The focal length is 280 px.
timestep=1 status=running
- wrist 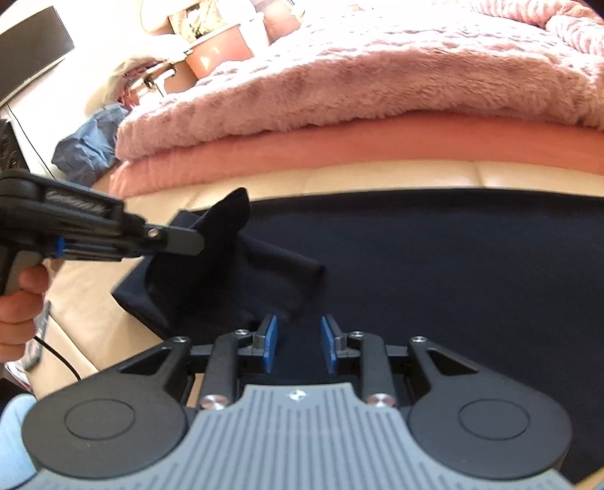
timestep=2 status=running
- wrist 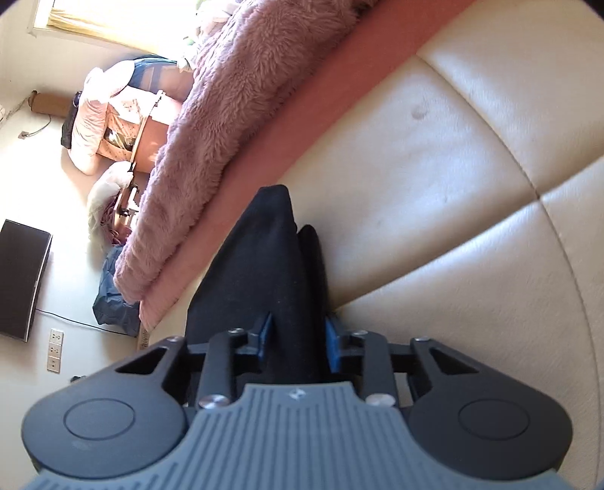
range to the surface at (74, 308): 129.4cm
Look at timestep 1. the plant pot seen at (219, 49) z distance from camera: 145.6cm
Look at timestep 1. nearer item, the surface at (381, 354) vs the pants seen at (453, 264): the surface at (381, 354)
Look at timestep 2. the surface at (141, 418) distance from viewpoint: 4.5cm
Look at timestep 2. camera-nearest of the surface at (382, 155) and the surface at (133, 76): the surface at (382, 155)
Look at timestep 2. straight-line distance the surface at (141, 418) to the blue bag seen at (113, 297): 161.7cm
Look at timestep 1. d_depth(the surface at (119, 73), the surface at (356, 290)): 85.5cm
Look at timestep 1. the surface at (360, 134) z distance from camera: 32.7cm
